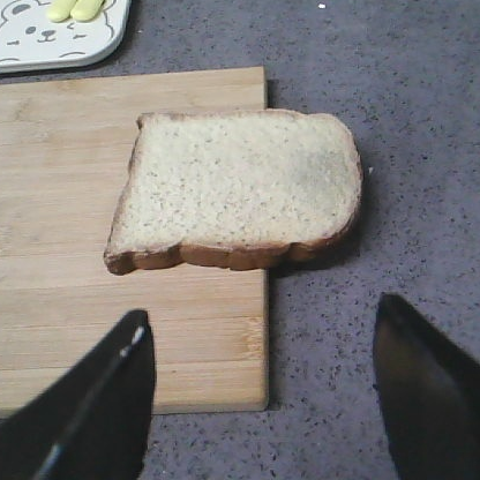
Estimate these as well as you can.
1. Given the gripper's current pointing direction, how far ahead of the fingertips is the top bread slice, in cm? Tell me briefly.
The top bread slice: 20.2 centimeters.
2. The top bread slice sits on which side of the fingers, left or right? Tell me briefly.
I'm going with left.
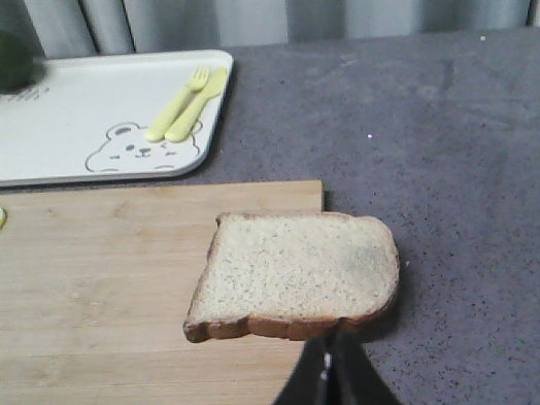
3. Given the gripper's current pointing direction, how far ahead of the fingertips is the top bread slice, in cm? Tell me briefly.
The top bread slice: 21.7 centimeters.
4. The top bread slice sits on which side of the fingers, left or right? Tell me briefly.
I'm going with left.
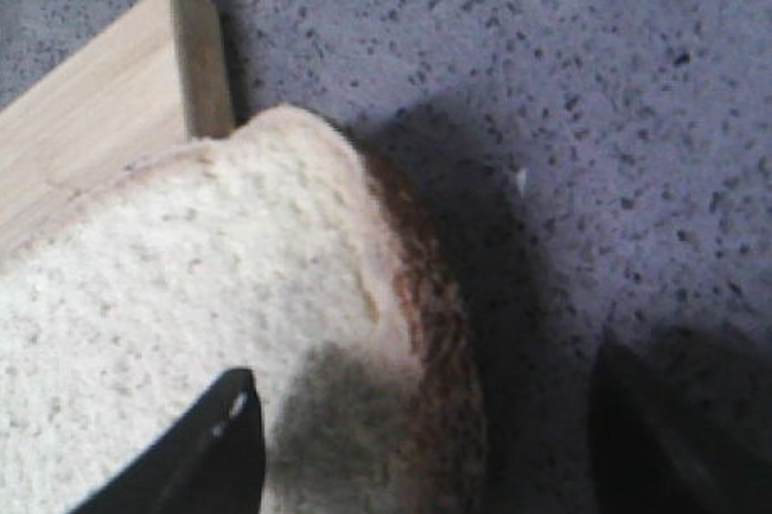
5. Given the gripper's current pointing direction, how far ahead of the fingertips is the top bread slice, in cm? Tell me briefly.
The top bread slice: 3.1 centimeters.
6. The top bread slice sits on which side of the fingers, left or right? Tell me briefly.
I'm going with left.
